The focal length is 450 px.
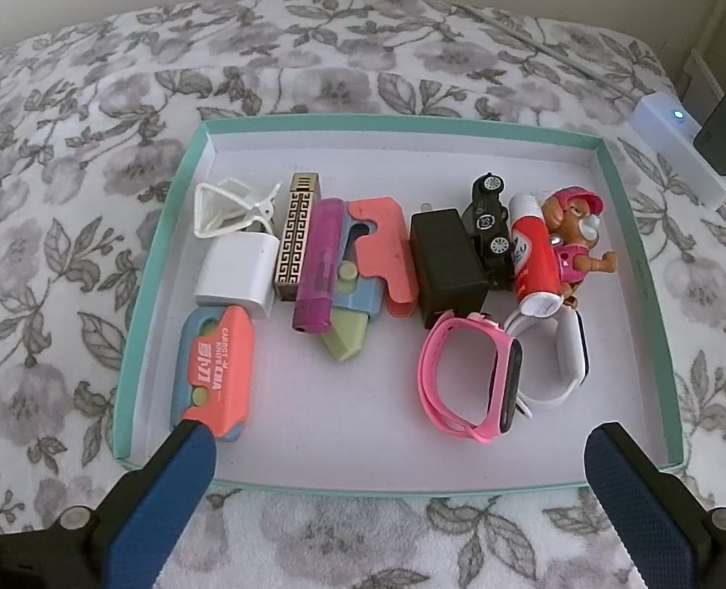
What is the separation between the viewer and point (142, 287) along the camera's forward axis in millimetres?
231

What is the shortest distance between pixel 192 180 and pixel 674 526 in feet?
1.014

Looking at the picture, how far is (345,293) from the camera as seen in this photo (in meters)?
0.238

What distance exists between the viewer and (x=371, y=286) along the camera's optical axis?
0.239 m

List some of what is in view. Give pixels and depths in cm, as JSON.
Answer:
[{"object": "teal tray", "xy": [157, 290], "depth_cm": 24.6}, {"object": "white watch", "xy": [563, 370], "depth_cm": 21.1}, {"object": "pink watch", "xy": [469, 377], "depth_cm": 23.3}, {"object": "black block", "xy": [451, 268], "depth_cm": 21.7}, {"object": "orange knife toy", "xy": [218, 370], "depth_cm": 21.6}, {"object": "white charger", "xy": [237, 276], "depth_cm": 23.3}]

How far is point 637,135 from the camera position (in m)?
0.326

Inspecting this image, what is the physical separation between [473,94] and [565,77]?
0.383ft

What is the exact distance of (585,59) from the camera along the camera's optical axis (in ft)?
1.240

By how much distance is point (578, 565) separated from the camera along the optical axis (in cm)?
18.4

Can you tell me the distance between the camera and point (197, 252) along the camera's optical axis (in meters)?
0.275

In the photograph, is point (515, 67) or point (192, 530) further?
point (515, 67)

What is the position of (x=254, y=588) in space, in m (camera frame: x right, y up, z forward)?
(-0.057, -0.148, 0.186)

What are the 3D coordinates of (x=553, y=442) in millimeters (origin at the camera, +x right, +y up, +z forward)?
(101, -80, 215)

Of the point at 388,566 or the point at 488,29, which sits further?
the point at 488,29

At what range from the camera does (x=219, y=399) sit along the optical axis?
20.9 centimetres

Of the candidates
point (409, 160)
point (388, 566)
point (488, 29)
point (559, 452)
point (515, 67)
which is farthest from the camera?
point (488, 29)

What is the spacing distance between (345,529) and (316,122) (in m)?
0.253

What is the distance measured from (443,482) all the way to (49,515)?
0.777 feet
